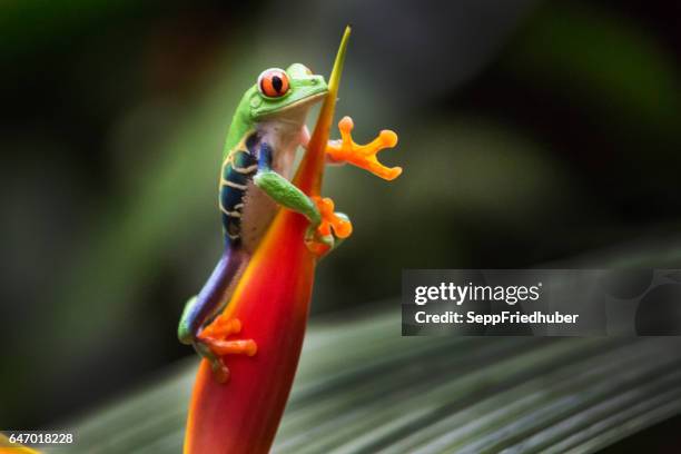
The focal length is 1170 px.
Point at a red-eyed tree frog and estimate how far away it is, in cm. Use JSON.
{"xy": [265, 193], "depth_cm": 21.1}
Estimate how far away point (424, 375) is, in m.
0.241
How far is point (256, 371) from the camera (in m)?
0.192
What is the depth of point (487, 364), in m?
0.241
